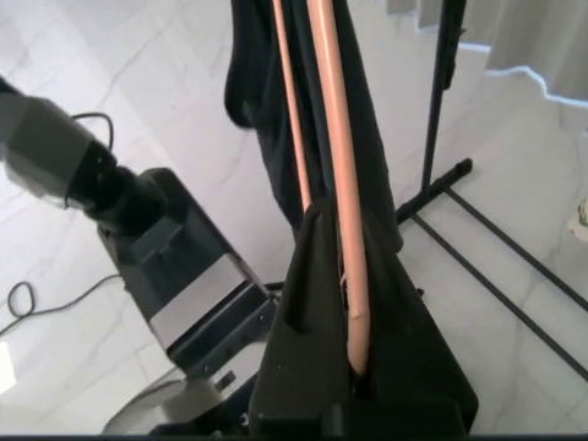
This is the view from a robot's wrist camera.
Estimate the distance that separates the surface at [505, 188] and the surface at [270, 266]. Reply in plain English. A straight line from the surface at [505, 188] to the surface at [270, 266] would be 0.78 metres long.
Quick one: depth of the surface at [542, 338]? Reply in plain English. The depth of the surface at [542, 338] is 0.98 metres.
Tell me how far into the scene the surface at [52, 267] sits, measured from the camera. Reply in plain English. From the lens, the surface at [52, 267] is about 1.37 metres away.
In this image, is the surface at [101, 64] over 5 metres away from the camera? no
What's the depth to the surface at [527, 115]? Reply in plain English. The photo places the surface at [527, 115] at a depth of 1.32 metres.
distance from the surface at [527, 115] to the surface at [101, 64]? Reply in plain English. The surface at [527, 115] and the surface at [101, 64] sit about 1.92 metres from each other.
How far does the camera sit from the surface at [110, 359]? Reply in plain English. The surface at [110, 359] sits 1.16 metres from the camera.
